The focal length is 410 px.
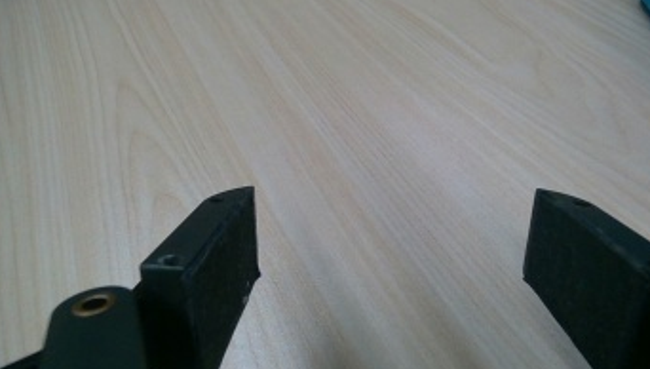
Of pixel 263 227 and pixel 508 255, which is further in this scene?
pixel 263 227

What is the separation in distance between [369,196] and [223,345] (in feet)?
0.294

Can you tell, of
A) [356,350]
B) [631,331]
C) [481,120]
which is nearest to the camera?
[631,331]

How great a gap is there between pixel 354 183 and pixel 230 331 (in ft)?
0.293

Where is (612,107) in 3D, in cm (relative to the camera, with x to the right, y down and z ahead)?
(12.1, -3.2, 16.5)

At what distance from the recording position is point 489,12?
0.215 m

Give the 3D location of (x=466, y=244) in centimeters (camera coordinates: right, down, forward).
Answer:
(4.9, 2.1, 14.0)

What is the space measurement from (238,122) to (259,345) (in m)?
0.101

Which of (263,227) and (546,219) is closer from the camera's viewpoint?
(546,219)

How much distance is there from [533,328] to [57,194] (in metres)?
0.190

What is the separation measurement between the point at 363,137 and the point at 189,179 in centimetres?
7.5

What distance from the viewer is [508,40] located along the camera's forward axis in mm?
199

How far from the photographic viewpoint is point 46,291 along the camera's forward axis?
0.154 m

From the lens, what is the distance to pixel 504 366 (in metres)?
0.116

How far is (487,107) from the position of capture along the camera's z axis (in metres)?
0.175

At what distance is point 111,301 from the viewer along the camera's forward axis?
0.214 ft

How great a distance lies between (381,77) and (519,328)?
12.5cm

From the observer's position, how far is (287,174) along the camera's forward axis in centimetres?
17.0

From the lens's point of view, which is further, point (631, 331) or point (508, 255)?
point (508, 255)

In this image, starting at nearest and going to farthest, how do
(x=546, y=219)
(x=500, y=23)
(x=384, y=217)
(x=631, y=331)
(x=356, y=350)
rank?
1. (x=631, y=331)
2. (x=546, y=219)
3. (x=356, y=350)
4. (x=384, y=217)
5. (x=500, y=23)

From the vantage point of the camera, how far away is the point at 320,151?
17.5 centimetres

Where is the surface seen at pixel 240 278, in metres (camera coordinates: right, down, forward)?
(-0.018, 0.020, 0.090)

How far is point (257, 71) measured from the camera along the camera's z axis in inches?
8.36
